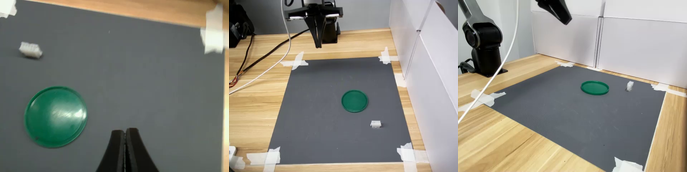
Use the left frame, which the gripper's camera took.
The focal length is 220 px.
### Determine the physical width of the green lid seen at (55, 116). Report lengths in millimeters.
I'd put it at 89 mm.

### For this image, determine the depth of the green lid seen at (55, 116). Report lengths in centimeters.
The depth is 32.2 cm.

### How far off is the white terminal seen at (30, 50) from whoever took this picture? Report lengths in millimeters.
Close to 333 mm.

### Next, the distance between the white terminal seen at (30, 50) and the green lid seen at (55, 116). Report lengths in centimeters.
Roughly 10.8 cm.

